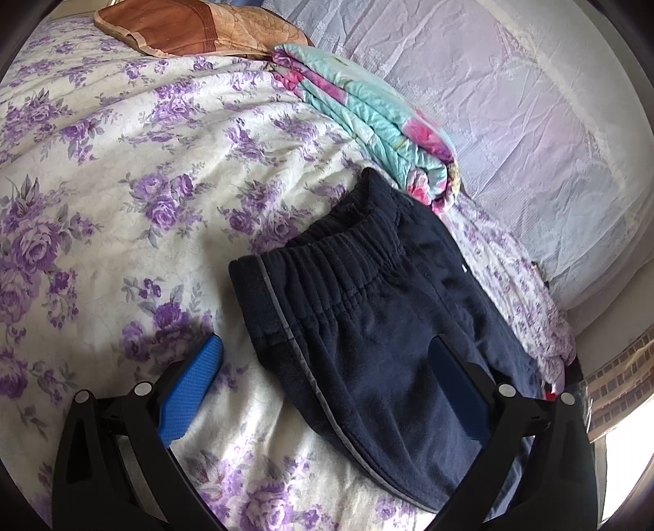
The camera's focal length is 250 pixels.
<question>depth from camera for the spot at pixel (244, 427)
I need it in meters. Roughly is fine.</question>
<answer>0.08 meters</answer>
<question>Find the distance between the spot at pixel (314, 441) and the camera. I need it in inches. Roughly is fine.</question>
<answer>4 inches</answer>
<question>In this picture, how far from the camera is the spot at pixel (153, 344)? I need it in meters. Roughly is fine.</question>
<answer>0.08 meters</answer>
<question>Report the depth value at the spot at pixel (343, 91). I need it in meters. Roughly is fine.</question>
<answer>0.36 meters</answer>
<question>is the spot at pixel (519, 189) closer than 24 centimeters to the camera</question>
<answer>no</answer>
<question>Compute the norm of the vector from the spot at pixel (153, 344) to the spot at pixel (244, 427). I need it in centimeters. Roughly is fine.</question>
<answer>5 centimeters</answer>
